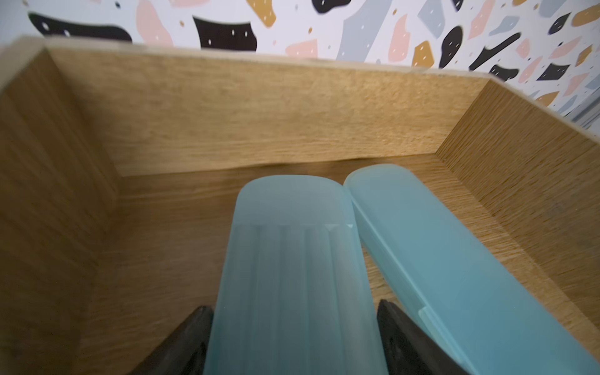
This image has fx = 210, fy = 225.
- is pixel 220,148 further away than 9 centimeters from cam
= Yes
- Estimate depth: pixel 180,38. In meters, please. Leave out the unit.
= 0.187
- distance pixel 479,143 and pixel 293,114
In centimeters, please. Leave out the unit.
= 17.3
